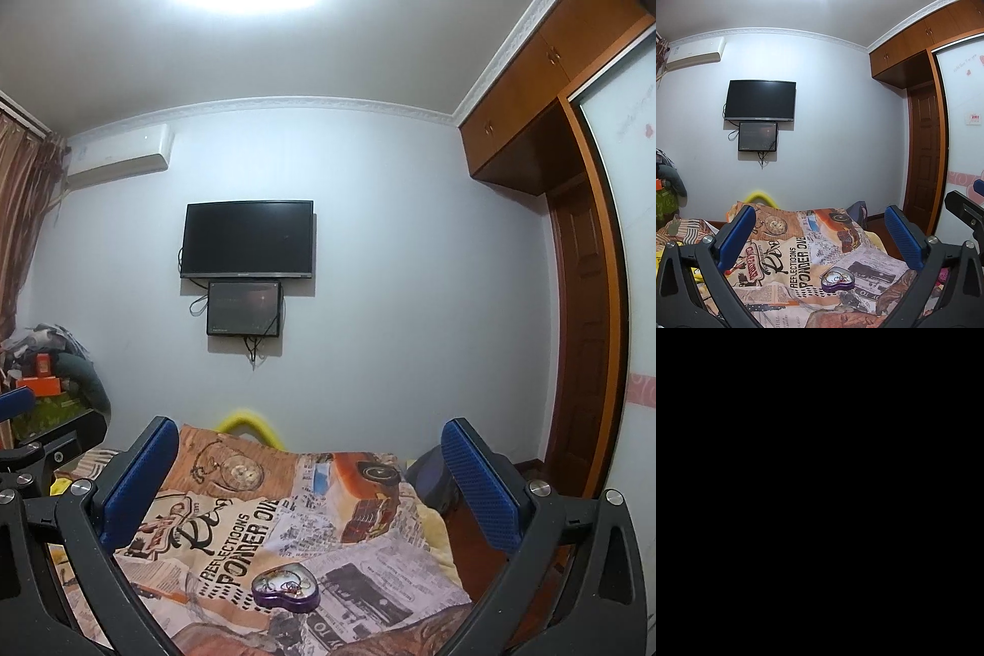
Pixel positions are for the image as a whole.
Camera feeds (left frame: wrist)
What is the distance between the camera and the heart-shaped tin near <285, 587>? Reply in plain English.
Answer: The estimated depth of the heart-shaped tin near <285, 587> from the camera is 13.5 in.
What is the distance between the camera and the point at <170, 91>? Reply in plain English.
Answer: The estimated depth of the point at <170, 91> from the camera is 56.4 in.
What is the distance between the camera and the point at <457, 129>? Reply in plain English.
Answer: The estimated depth of the point at <457, 129> from the camera is 71.7 in.
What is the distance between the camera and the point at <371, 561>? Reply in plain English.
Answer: The estimated depth of the point at <371, 561> from the camera is 17.2 in.
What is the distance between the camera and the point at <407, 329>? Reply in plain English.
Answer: The estimated depth of the point at <407, 329> from the camera is 68.1 in.
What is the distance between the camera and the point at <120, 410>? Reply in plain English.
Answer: The estimated depth of the point at <120, 410> from the camera is 61.3 in.
